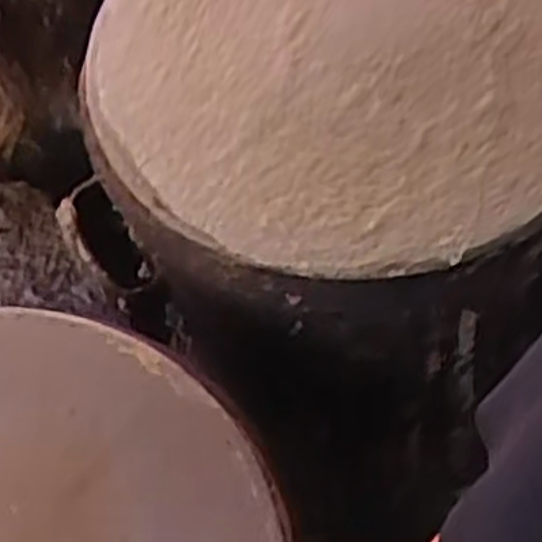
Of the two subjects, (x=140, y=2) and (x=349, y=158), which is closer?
(x=349, y=158)

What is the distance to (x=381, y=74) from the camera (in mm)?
653

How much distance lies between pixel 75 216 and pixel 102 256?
0.08 metres

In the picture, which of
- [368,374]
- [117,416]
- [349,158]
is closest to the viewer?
[117,416]

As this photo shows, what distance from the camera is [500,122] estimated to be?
62.8cm

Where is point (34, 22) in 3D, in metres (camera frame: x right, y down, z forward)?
(-0.251, -0.265, 1.101)

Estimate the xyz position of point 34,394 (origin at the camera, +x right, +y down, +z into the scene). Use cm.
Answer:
(-13.8, 7.4, 57.7)

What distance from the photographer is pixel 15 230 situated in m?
1.20

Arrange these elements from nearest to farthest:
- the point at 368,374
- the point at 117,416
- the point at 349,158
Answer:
the point at 117,416, the point at 349,158, the point at 368,374

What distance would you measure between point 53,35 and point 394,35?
569 mm

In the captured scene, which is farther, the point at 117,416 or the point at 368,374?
the point at 368,374

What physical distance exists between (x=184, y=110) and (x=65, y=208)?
6.13 inches

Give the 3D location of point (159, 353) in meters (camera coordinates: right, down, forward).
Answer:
(-0.067, 0.051, 0.589)

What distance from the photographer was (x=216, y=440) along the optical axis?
554 millimetres

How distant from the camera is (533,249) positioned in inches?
23.50

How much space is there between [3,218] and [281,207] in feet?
2.19

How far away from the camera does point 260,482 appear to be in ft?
1.76

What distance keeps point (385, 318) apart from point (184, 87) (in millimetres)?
206

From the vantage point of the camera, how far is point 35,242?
1205mm

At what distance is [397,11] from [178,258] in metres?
0.23

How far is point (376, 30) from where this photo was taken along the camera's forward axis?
661 millimetres

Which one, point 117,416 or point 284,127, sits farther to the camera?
point 284,127

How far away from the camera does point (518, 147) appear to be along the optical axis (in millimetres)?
617
